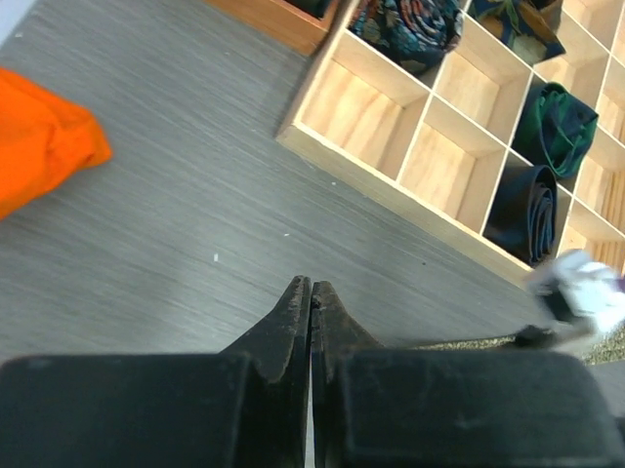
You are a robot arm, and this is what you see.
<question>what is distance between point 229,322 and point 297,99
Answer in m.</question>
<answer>0.213 meters.</answer>
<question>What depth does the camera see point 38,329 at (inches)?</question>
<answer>12.5 inches.</answer>
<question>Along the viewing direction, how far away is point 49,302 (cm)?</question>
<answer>32.1 centimeters.</answer>
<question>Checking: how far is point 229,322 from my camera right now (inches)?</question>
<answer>14.6 inches.</answer>
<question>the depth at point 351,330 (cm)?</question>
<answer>9.5 centimeters.</answer>
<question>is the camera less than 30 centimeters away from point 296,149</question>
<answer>No.</answer>
